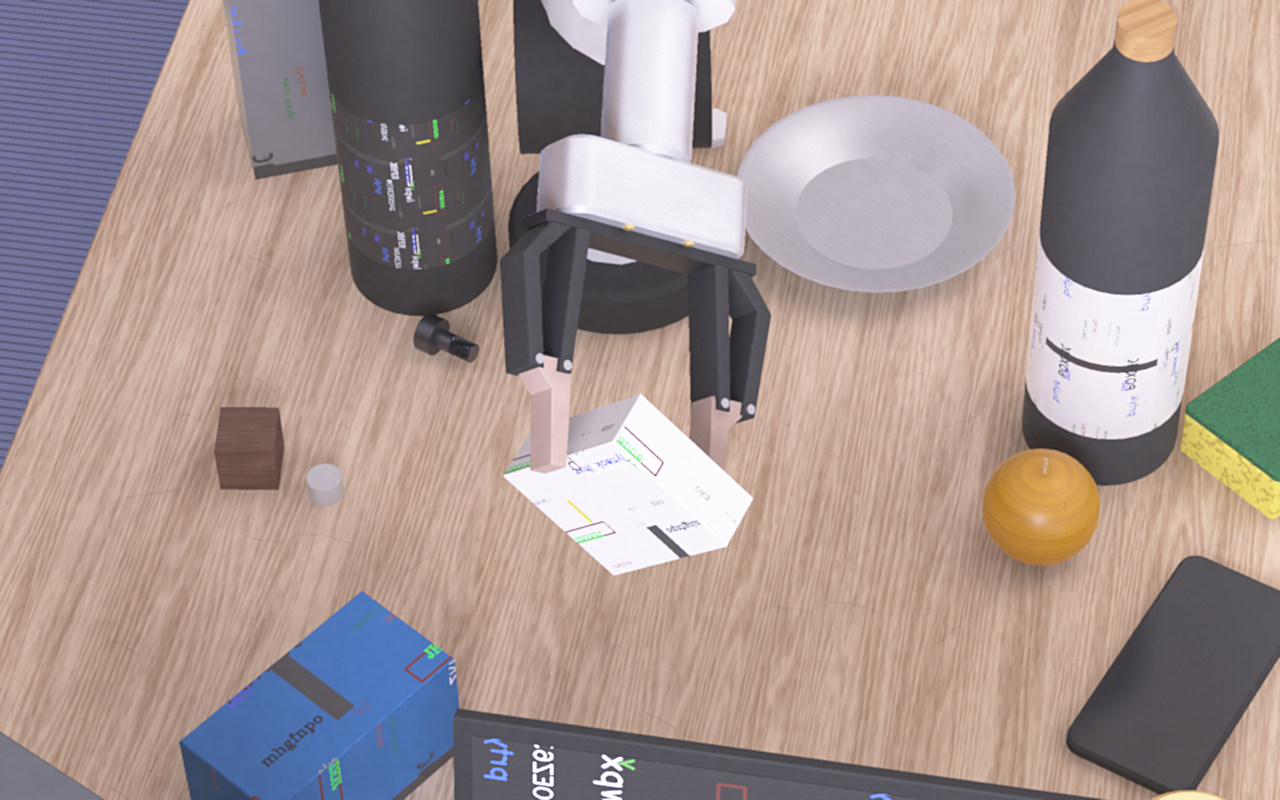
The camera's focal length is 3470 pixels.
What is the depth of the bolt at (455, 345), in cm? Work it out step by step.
Actual size ≈ 3.9 cm
Edges: (417, 327), (476, 356)
Apparent size = √((476 - 417)² + (356 - 327)²) = 66 px
Distance from the camera = focal length × actual size / apparent size = 3470 × 3.9 / 66 = 205.0 cm
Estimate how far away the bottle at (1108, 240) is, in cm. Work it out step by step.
Actual size ≈ 8.6 cm
Edges: (1039, 234), (1203, 250)
Apparent size = √((1203 - 1039)² + (250 - 234)²) = 165 px
Distance from the camera = focal length × actual size / apparent size = 3470 × 8.6 / 165 = 180.9 cm
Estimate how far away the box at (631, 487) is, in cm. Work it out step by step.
Actual size ≈ 8.1 cm
Edges: (568, 431), (701, 551)
Apparent size = √((701 - 568)² + (551 - 431)²) = 179 px
Distance from the camera = focal length × actual size / apparent size = 3470 × 8.1 / 179 = 157.0 cm
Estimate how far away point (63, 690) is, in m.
1.864
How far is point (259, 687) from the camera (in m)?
1.765
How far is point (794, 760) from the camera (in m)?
1.582
